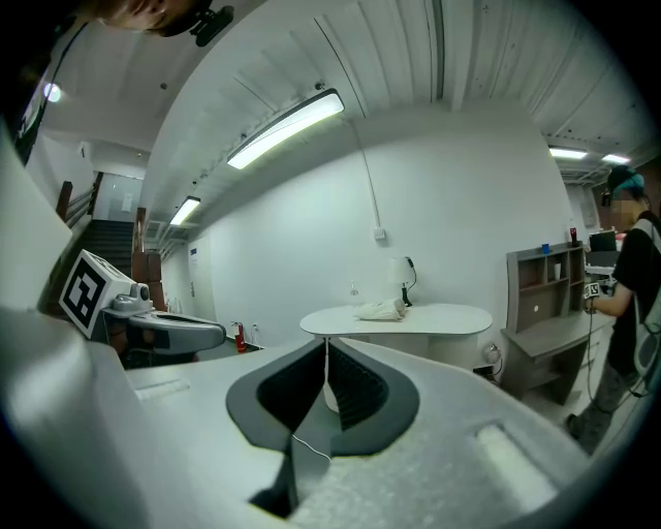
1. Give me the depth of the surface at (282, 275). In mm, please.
1741mm
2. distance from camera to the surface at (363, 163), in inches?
51.5in
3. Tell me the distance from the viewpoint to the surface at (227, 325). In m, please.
2.366m
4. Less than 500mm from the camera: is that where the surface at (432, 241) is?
no
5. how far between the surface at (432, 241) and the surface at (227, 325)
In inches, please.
125.0in
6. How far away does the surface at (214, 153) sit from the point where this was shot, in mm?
1408mm
